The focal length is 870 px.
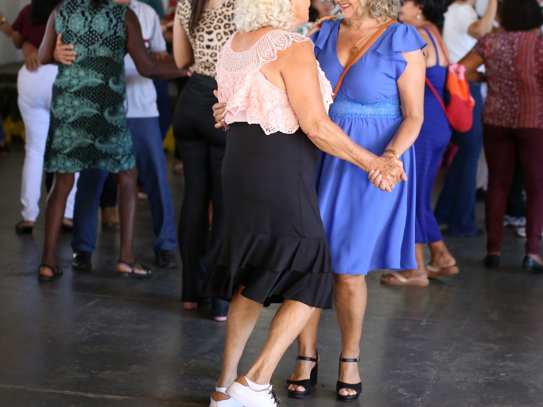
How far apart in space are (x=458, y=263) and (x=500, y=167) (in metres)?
0.64

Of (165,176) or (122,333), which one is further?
(165,176)

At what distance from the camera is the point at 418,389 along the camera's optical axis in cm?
326

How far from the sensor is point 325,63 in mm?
3179

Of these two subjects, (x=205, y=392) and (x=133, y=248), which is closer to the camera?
(x=205, y=392)

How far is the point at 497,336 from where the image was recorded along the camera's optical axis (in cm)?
392

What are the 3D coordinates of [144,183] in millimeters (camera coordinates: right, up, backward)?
(-750, 122, -5198)

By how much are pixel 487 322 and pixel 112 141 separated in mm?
2126

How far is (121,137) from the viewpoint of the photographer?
4.65 meters

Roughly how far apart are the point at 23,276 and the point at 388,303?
6.37 feet

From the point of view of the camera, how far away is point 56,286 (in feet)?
15.0

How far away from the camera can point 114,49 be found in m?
4.48

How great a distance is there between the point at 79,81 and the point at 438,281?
2.24m

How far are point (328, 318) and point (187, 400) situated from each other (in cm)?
116

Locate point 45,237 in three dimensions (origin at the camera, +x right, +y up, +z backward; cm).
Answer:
(-120, -18, -469)

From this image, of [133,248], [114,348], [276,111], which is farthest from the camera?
[133,248]

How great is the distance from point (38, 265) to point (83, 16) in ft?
4.73

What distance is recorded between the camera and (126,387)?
3205mm

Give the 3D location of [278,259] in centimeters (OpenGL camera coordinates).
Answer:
(2, -18, -277)

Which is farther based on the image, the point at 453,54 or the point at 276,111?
the point at 453,54

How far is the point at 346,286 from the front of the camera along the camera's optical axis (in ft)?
10.2

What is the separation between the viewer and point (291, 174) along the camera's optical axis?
277 centimetres

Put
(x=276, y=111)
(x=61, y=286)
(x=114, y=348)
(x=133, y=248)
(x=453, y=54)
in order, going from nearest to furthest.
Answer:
(x=276, y=111) → (x=114, y=348) → (x=61, y=286) → (x=133, y=248) → (x=453, y=54)
